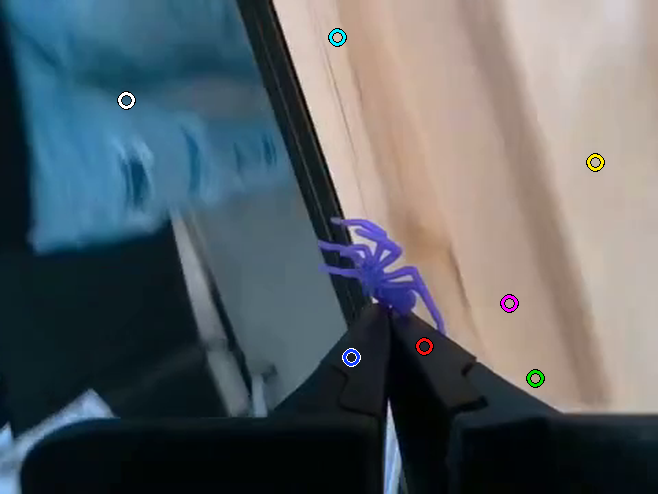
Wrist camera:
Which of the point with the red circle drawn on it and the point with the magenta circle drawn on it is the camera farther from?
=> The point with the magenta circle drawn on it.
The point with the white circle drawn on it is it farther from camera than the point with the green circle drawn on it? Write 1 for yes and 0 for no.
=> 1
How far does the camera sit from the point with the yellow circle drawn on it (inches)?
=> 5.3 in.
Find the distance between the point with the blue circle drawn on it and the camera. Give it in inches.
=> 3.0 in.
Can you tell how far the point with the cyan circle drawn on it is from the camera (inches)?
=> 7.2 in.
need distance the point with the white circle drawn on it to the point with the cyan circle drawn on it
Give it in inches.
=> 16.8 in.
